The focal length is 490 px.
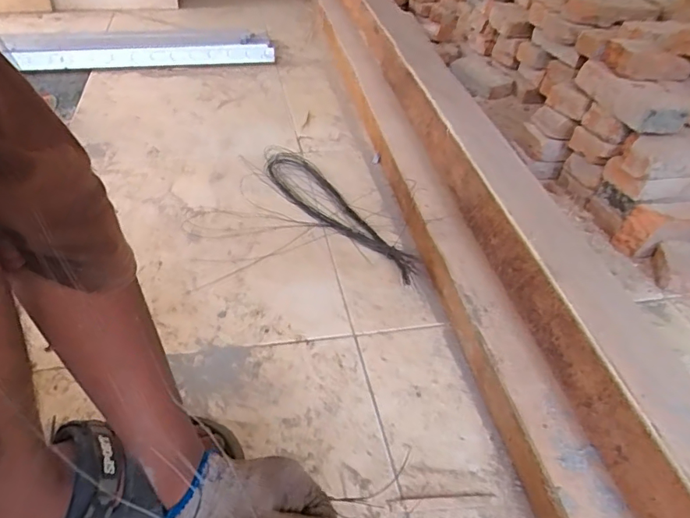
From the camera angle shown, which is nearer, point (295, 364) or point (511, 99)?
point (295, 364)

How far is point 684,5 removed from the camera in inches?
41.26

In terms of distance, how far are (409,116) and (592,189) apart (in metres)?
0.36

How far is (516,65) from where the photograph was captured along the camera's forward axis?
129.2cm

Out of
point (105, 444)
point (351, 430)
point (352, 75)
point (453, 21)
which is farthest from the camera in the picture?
point (453, 21)

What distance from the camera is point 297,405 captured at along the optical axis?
59.7cm

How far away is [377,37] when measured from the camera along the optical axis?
125.2 cm

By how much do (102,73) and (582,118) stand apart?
1120 millimetres

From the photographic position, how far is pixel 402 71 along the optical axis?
1025 millimetres

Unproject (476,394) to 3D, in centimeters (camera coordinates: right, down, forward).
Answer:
(16.6, 17.2, 63.0)

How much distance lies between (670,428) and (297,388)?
0.39m

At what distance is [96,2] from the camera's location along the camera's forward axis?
159.6 centimetres

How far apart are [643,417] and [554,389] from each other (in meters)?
0.10

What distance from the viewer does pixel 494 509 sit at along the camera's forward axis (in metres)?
0.52

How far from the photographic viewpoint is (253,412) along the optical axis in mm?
585

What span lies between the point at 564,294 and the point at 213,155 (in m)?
0.73

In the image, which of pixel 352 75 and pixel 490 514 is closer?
pixel 490 514

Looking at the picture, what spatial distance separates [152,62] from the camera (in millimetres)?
1303

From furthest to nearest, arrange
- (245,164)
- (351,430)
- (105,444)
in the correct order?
(245,164) > (351,430) > (105,444)

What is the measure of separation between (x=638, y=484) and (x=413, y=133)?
0.70 metres

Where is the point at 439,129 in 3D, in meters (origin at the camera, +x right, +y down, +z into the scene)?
(0.169, -0.234, 0.890)

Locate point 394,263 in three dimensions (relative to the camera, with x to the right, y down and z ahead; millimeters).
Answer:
(78, 7, 787)
